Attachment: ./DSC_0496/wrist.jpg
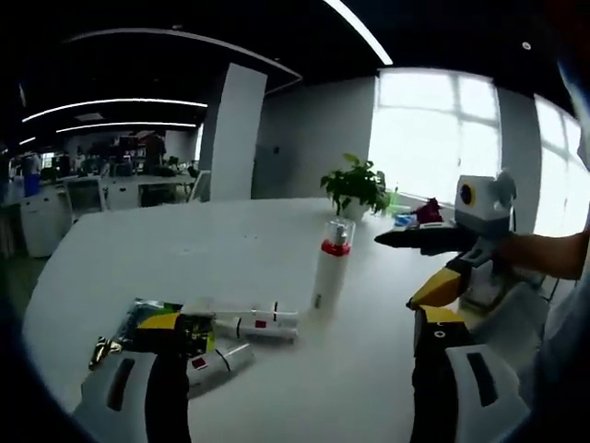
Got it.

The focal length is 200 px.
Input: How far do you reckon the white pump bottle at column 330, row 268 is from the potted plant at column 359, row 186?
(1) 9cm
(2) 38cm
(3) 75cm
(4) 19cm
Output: 3
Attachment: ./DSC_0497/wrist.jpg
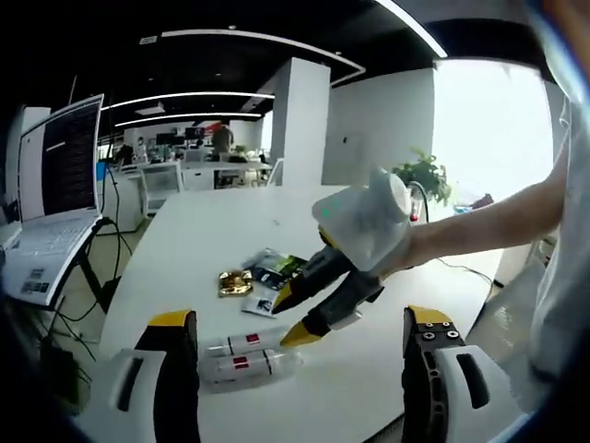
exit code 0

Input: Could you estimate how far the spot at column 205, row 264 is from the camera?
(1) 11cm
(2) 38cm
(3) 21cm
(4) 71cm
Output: 2
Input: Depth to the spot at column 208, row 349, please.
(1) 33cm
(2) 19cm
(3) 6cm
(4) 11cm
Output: 2
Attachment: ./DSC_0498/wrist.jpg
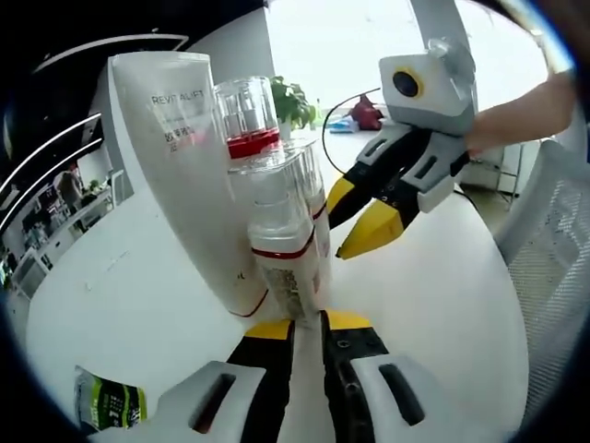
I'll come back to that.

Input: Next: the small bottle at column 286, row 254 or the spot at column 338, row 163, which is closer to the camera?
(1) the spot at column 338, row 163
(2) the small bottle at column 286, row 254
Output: 2
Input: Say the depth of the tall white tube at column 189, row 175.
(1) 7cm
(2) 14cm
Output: 1
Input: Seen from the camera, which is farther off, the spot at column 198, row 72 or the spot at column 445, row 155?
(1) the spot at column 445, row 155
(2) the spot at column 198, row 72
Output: 1
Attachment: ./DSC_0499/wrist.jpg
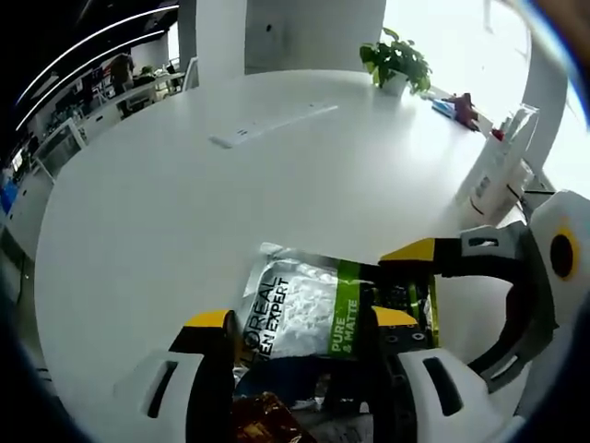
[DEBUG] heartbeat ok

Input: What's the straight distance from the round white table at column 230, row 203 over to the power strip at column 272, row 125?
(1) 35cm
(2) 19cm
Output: 2
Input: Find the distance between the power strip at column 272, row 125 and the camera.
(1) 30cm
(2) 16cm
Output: 1
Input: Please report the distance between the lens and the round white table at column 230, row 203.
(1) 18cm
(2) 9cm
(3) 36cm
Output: 1
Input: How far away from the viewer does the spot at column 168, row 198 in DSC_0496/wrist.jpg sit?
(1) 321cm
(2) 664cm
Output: 1
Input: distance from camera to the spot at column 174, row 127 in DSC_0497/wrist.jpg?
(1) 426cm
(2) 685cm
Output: 1
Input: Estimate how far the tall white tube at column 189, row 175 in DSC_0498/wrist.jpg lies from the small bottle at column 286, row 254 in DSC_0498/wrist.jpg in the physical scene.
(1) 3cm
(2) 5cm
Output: 2
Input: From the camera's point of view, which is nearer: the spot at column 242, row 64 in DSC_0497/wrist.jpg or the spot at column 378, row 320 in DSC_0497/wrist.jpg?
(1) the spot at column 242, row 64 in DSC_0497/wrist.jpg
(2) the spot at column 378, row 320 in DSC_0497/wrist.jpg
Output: 2
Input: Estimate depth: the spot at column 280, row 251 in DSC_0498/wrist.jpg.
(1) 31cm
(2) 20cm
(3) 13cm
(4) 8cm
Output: 4
